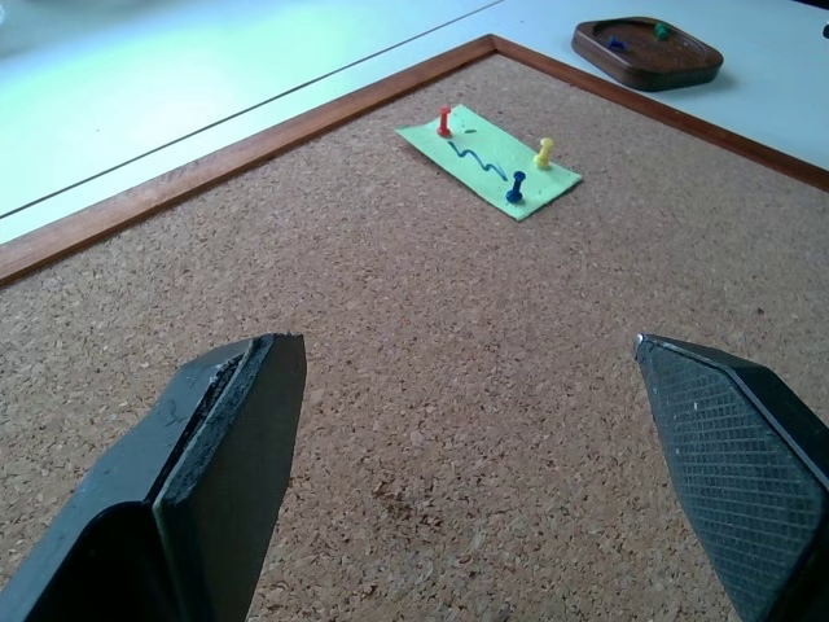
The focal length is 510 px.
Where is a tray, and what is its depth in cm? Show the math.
Location: (647, 52)
Edge pixels: (579, 23), (708, 82)
Size in pixels = sqrt((708 - 579)**2 + (82 - 23)**2) = 142 px
Physical size ~ 10.3 cm
Depth = focal length * physical size / size in pixels = 510 * 10.3 / 142 = 37.0 cm
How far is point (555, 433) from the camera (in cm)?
15.7
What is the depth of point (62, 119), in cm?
27.0
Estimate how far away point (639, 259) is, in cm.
21.5
